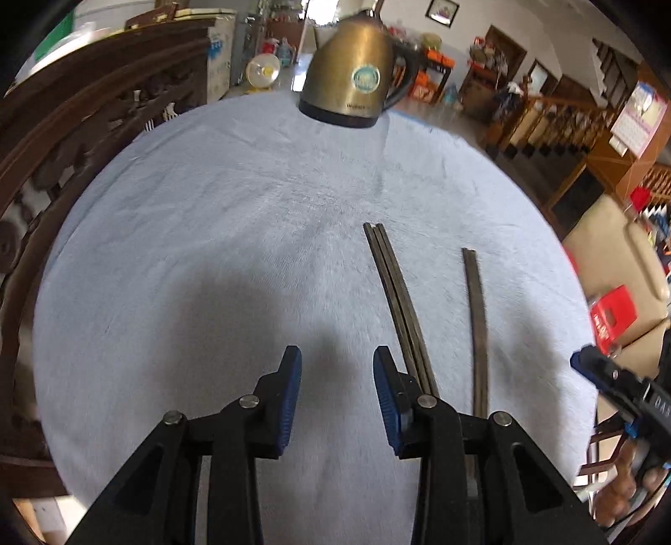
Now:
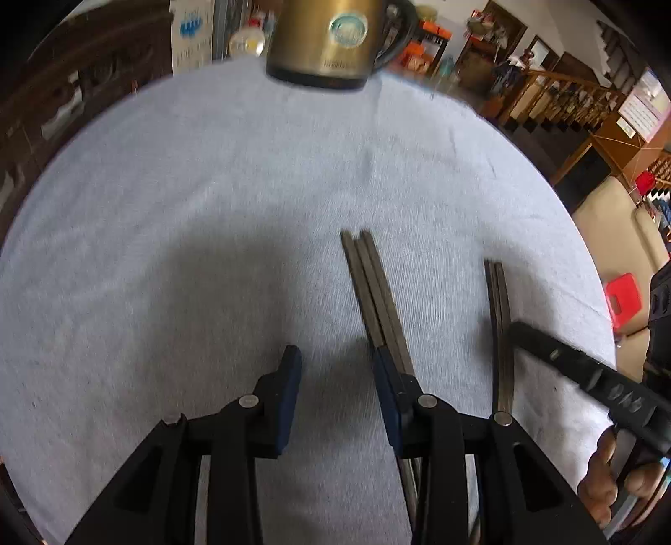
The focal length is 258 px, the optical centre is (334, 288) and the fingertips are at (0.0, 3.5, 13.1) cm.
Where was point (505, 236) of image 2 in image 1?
[480, 235]
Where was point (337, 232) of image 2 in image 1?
[361, 223]
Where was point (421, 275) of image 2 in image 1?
[414, 257]
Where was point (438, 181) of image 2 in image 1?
[430, 196]
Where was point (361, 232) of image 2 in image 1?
[377, 224]
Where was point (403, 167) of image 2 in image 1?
[404, 186]
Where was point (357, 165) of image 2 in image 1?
[373, 183]
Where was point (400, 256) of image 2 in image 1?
[401, 242]
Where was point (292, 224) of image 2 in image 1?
[326, 219]
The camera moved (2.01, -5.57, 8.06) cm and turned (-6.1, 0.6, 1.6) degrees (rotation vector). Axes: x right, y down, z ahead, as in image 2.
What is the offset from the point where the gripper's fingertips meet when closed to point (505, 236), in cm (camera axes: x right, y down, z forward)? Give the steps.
In image 1: (480, 235)
Lens distortion: large, but it has little effect on this depth
Without the rotation = (480, 235) rotated by (6.1, -0.6, -1.6) degrees = (479, 202)
Parallax in y = 202 - 236 = -34 px
Pixels from centre = 202 - 288 = -86 px
Depth = (focal length * move down - pixels from centre * move ahead) / parallax = (258 * (-5.57) - (-86) * 8.06) / (-34) = (-1437.06 - (-693.16)) / (-34) = -743.9 / (-34) = 21.9 cm
Right of the camera ~ 17.5 cm
Down from the camera ~ -5.4 cm
From the fingertips = (right, down, depth) - fingertips = (17.5, -5.4, 21.9) - (0.0, 3.5, 13.1) = (17.5, -8.9, 8.8) cm
Between the fingers? no
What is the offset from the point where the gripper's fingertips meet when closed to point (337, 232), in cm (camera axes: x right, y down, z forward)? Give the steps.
In image 1: (361, 223)
Lens distortion: small
Without the rotation = (361, 223) rotated by (6.1, -0.6, -1.6) degrees = (357, 192)
Parallax in y = 192 - 232 = -40 px
Pixels from centre = 192 - 288 = -96 px
Depth = (focal length * move down - pixels from centre * move ahead) / parallax = (258 * (-5.57) - (-96) * 8.06) / (-40) = (-1437.06 - (-773.76)) / (-40) = -663.3 / (-40) = 16.6 cm
Right of the camera = (x - centre x) * depth / focal length = (337 - 334) * 16.6 / 258 = 0.2 cm
Down from the camera = (y - centre y) * depth / focal length = (232 - 288) * 16.6 / 258 = -3.6 cm
From the fingertips = (right, down, depth) - fingertips = (0.2, -3.6, 16.6) - (0.0, 3.5, 13.1) = (0.2, -7.1, 3.5) cm
Between the fingers? no
